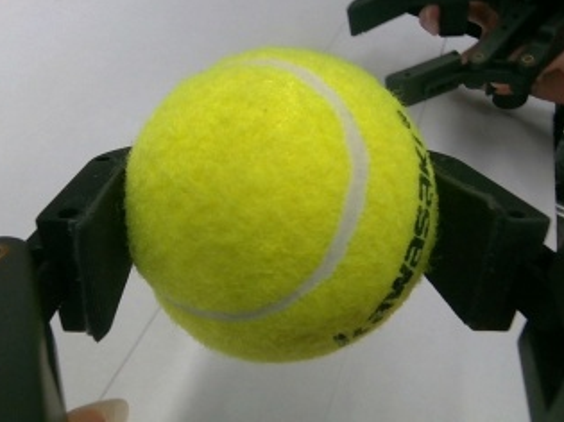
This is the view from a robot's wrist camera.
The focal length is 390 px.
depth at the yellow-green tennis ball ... 0.068 m
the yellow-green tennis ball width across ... 0.064 m
